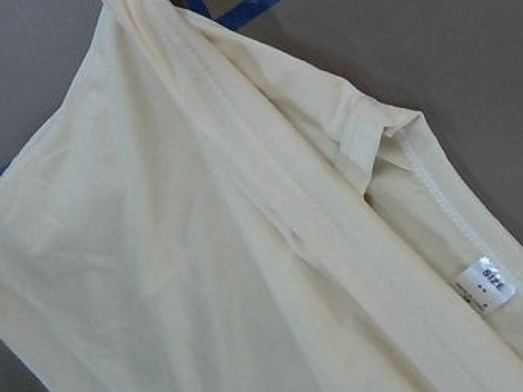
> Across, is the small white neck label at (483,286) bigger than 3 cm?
no
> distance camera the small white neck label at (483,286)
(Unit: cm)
30.1
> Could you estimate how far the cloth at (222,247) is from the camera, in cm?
35.4
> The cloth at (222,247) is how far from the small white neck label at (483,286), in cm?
12.8
